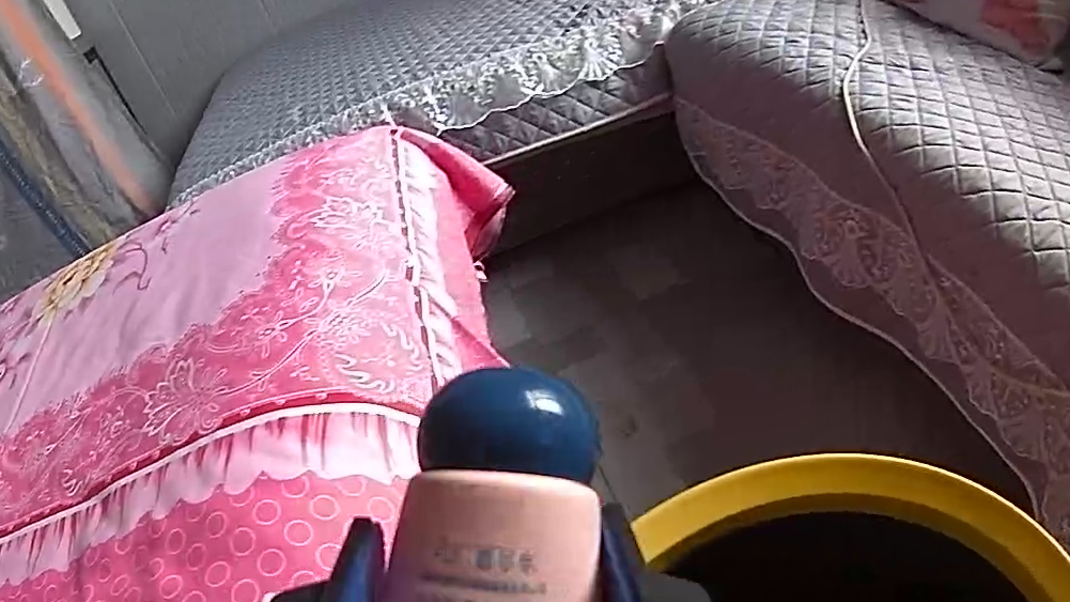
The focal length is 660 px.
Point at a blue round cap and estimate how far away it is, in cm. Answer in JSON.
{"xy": [505, 416], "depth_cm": 10.7}
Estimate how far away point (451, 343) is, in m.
0.48
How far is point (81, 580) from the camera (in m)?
0.32
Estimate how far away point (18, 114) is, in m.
1.17
